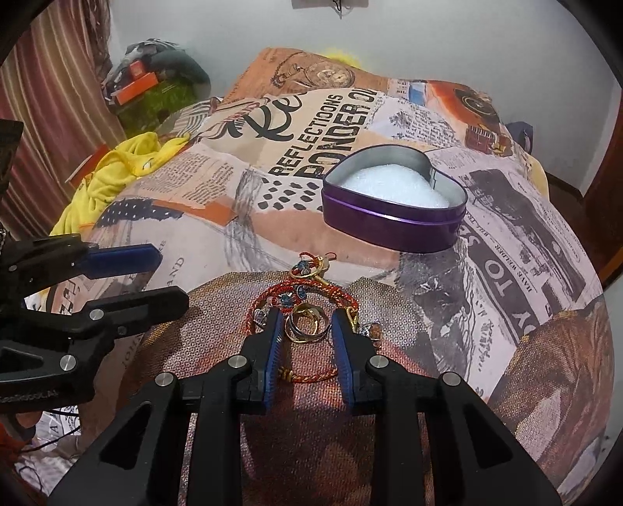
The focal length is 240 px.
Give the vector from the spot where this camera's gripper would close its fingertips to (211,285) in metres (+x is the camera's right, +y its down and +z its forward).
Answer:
(-0.055, -0.020, 0.005)

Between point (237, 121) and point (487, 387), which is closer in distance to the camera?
point (487, 387)

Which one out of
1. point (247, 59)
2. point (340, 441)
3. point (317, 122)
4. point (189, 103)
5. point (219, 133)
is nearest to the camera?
point (340, 441)

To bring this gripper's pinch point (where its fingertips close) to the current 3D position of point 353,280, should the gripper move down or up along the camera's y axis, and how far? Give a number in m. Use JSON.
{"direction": "up", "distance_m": 0.023}

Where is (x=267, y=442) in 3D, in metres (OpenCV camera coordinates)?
(-0.016, 0.083, 0.084)

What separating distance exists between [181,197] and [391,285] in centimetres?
17.1

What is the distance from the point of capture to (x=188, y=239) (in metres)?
0.148

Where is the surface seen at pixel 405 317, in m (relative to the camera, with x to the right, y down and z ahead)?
(0.056, 0.033, 0.122)

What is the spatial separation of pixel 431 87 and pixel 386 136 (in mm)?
501

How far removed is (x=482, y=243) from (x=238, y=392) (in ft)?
0.583

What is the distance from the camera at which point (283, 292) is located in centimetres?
14.1

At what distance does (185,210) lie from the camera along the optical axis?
0.165 meters

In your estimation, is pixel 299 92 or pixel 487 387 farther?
pixel 299 92

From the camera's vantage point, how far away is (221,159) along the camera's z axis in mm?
221

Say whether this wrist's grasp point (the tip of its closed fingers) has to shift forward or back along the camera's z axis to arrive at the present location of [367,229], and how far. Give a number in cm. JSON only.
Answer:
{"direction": "forward", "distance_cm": 2.2}

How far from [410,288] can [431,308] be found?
0.018m

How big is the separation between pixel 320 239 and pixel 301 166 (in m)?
0.111

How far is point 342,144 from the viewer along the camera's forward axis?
25.4cm

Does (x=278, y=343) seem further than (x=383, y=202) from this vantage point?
No

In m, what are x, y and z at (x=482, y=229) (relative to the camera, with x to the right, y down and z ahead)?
(0.141, -0.022, 0.151)

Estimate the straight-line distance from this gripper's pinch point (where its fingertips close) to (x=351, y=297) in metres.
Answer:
0.031

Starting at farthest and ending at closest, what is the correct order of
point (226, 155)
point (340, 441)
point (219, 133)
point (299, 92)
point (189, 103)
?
point (189, 103)
point (299, 92)
point (219, 133)
point (226, 155)
point (340, 441)

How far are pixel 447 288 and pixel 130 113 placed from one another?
1830mm

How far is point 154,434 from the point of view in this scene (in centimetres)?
4.1

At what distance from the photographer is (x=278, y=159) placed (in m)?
0.248

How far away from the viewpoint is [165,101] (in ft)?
3.677

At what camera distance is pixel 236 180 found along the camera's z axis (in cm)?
21.0
